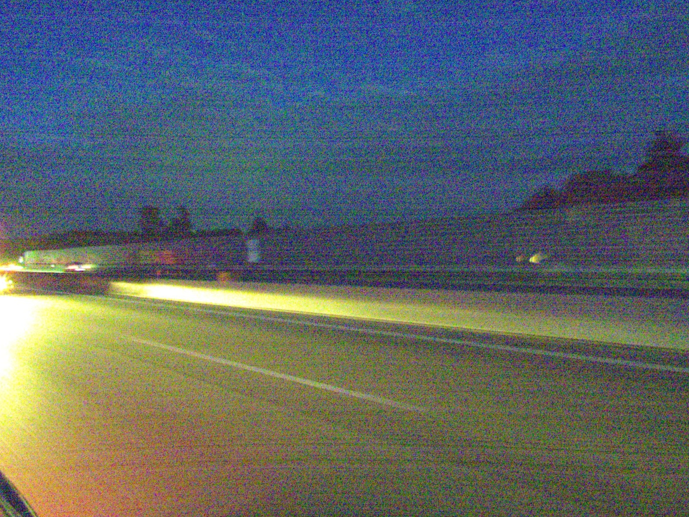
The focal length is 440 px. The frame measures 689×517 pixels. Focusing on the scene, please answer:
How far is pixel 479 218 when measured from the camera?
29206 mm

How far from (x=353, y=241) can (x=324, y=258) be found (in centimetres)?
370

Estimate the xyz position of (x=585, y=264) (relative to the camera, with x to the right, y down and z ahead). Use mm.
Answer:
(13677, 332, 25034)

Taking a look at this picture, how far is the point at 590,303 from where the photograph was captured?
7743mm

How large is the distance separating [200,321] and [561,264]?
860 inches

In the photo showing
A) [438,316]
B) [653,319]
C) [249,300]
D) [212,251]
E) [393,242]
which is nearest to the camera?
[653,319]

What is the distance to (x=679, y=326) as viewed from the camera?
6.94 meters

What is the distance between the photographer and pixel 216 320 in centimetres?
1183

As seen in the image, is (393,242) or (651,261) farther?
(393,242)

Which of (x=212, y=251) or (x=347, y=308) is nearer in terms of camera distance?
(x=347, y=308)

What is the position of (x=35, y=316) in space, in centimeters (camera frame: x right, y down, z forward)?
(-932, 170, 1296)

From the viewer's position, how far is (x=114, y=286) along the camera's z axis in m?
21.5

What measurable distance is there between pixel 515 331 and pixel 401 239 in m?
25.0

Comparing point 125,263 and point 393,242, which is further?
point 125,263

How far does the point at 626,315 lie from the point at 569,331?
922 mm

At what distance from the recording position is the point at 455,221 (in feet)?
99.7

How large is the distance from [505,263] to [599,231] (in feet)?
18.2

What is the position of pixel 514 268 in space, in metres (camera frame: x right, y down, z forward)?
(10.65, 0.62, 27.64)

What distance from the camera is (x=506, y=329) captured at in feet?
28.0

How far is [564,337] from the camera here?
787 centimetres

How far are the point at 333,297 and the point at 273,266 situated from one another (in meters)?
32.1

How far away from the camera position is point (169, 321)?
11571 mm

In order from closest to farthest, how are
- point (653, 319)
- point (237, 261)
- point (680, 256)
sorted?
point (653, 319), point (680, 256), point (237, 261)
